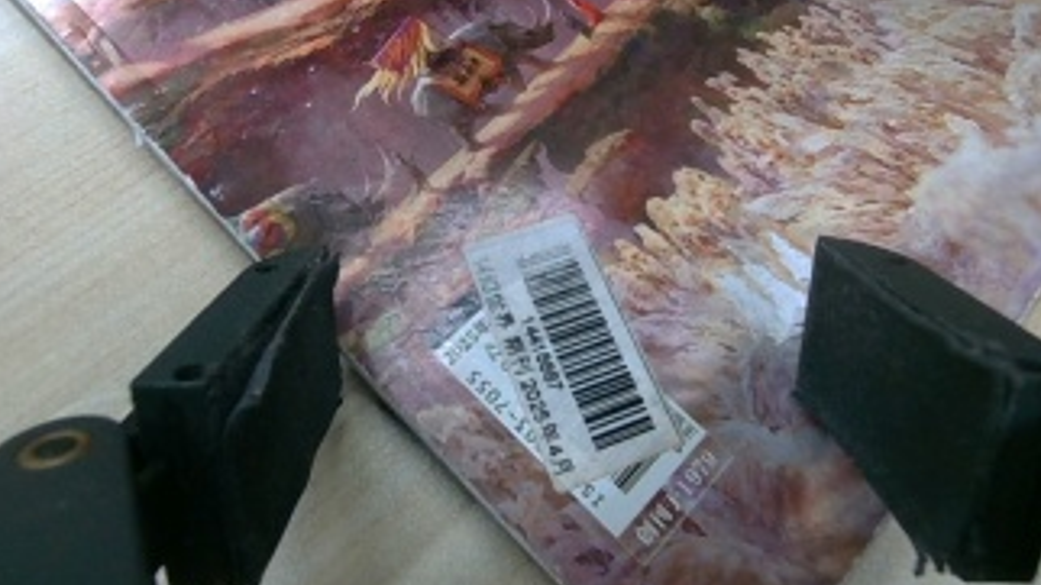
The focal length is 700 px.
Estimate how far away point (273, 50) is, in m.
0.129
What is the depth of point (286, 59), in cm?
12.8
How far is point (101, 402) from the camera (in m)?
0.103
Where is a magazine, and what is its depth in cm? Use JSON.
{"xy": [547, 72], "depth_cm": 13.0}
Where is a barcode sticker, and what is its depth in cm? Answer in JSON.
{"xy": [570, 357], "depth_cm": 10.3}
